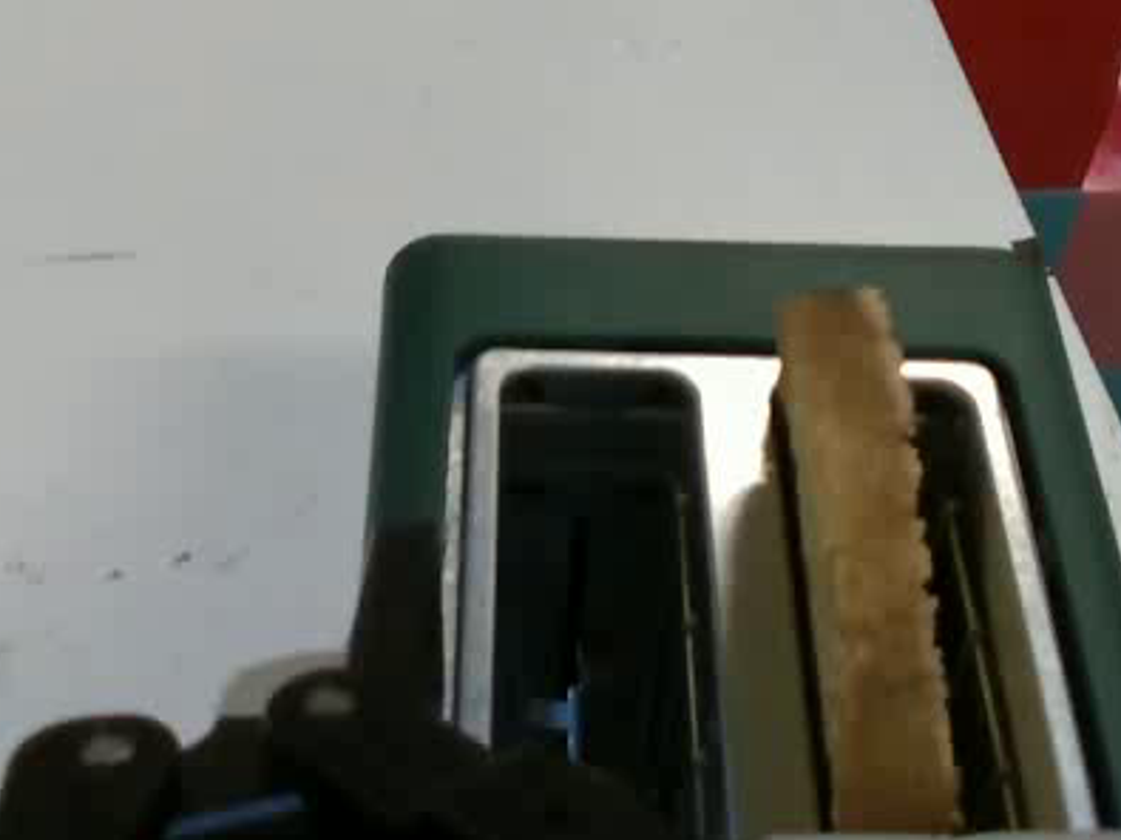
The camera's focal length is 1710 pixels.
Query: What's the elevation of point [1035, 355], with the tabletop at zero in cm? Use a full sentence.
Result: Measured up from the tabletop, point [1035, 355] is at 16.7 cm.
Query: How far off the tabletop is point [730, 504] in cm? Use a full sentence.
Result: Point [730, 504] is 16.7 cm above the tabletop.
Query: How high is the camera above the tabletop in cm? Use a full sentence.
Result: The lens's height over the tabletop is 40.6 cm.
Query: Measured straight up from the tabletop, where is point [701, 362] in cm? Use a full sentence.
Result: Relative to the tabletop, the height of point [701, 362] is 16.8 cm.
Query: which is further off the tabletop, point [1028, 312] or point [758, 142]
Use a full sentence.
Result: Of point [1028, 312] and point [758, 142], point [1028, 312] is higher.
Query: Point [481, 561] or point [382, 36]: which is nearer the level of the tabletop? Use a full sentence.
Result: Of point [481, 561] and point [382, 36], point [382, 36] is lower.
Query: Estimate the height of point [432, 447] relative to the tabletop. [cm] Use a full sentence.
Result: Point [432, 447] is 16.4 cm above the tabletop.
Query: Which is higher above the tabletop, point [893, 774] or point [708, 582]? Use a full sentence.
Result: Of point [893, 774] and point [708, 582], point [893, 774] is higher.
